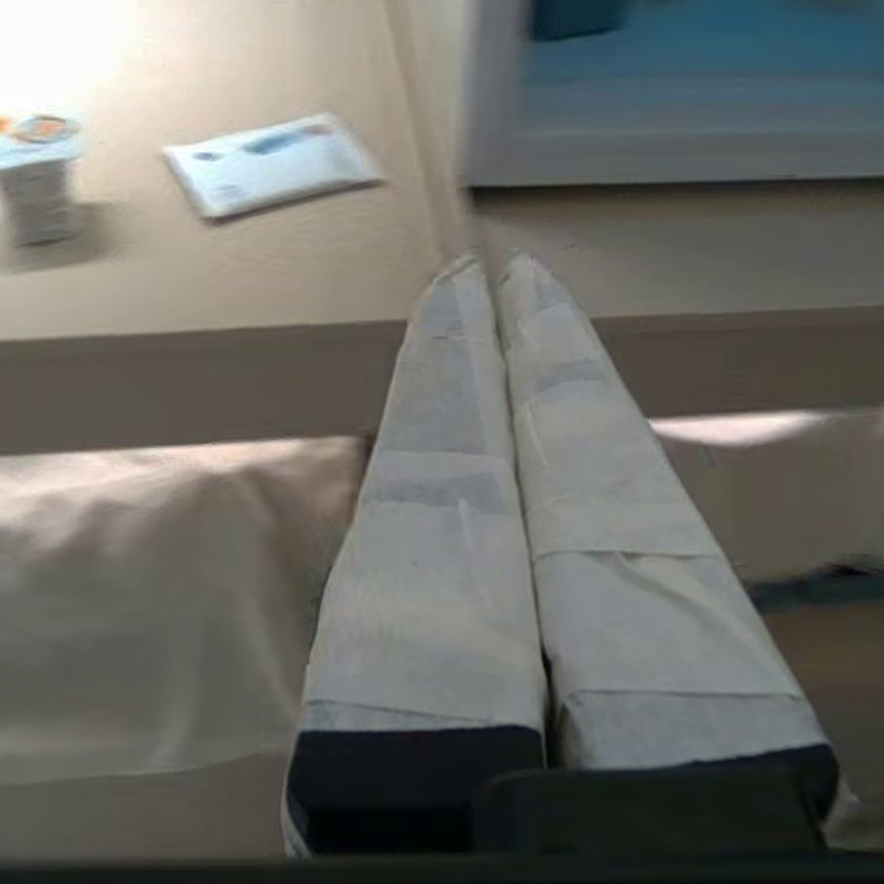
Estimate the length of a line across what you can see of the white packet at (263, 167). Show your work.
Actual span ≈ 12.9 cm
Edges: (181, 185), (362, 146)
Span in pixels = √((362 − 181)² + (185 − 146)²) = 185 px
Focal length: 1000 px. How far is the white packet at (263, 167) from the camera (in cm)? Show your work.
Distance = focal length × actual span / span in pixels = 1000 × 12.9 / 185 = 69.7 cm
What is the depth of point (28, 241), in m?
0.610
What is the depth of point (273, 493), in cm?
85.6
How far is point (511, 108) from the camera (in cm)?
61.3
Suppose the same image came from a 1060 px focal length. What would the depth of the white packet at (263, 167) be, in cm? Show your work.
Distance = focal length × actual span / span in pixels = 1060 × 12.9 / 185 = 73.9 cm
